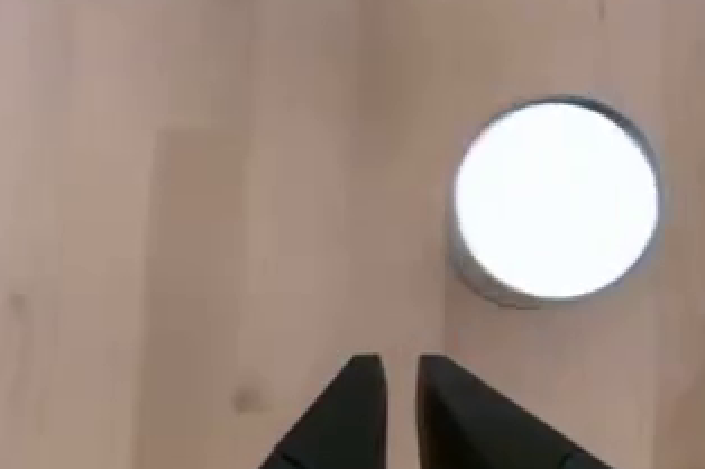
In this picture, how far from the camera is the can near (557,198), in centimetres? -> 23 centimetres
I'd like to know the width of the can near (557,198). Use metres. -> 0.07 metres
